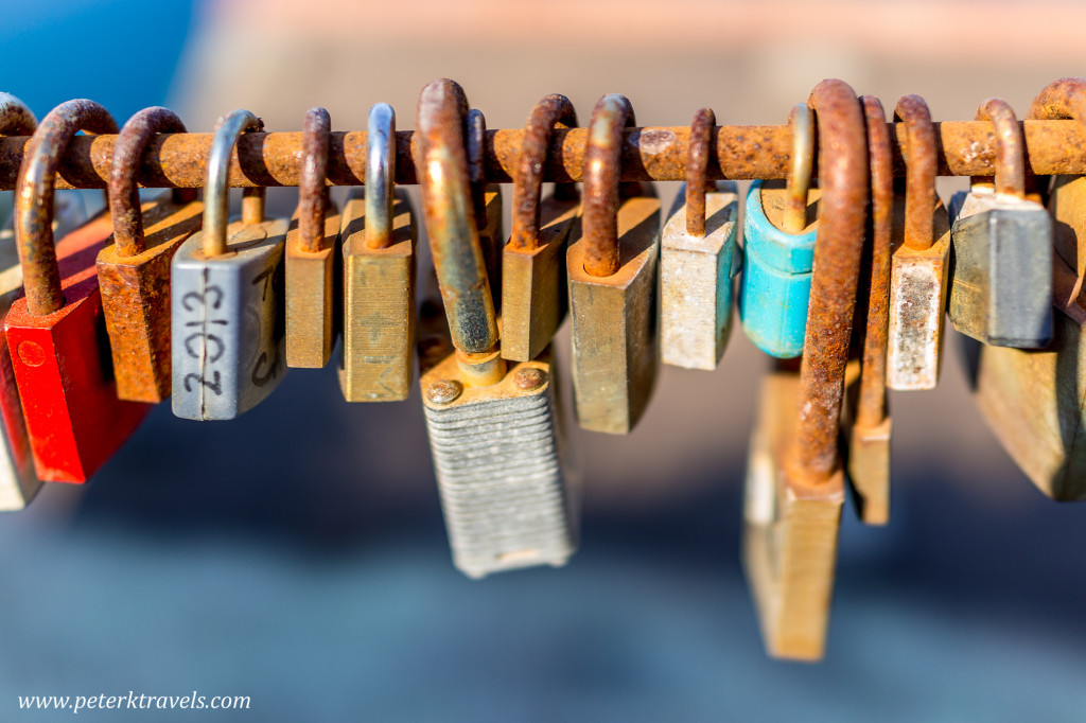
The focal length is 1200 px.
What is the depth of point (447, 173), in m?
0.191
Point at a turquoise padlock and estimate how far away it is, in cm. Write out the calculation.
Location: (781, 249)
Endpoints: (770, 355), (799, 103)
Size in the image = √((799 − 770)² + (355 − 103)²) = 254 px
True size ≈ 4.5 cm
Distance from the camera = focal length × true size ÷ size in the image = 1200 × 4.5 ÷ 254 = 21.3 cm
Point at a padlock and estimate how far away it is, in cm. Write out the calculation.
Location: (808, 410)
Endpoints: (777, 653), (847, 89)
Size in the image = √((847 − 777)² + (653 − 89)²) = 568 px
True size ≈ 11.0 cm
Distance from the camera = focal length × true size ÷ size in the image = 1200 × 11.0 ÷ 568 = 23.2 cm
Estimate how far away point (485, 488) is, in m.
0.241
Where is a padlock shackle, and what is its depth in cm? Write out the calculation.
Location: (830, 278)
Endpoints: (815, 483), (844, 83)
Size in the image = √((844 − 815)² + (483 − 83)²) = 401 px
True size ≈ 6.6 cm
Distance from the camera = focal length × true size ÷ size in the image = 1200 × 6.6 ÷ 401 = 19.8 cm
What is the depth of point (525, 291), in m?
0.208
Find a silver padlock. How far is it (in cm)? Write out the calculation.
Location: (480, 383)
Endpoints: (427, 88), (514, 566)
Size in the image = √((514 − 427)² + (566 − 88)²) = 486 px
True size ≈ 9.3 cm
Distance from the camera = focal length × true size ÷ size in the image = 1200 × 9.3 ÷ 486 = 23.0 cm
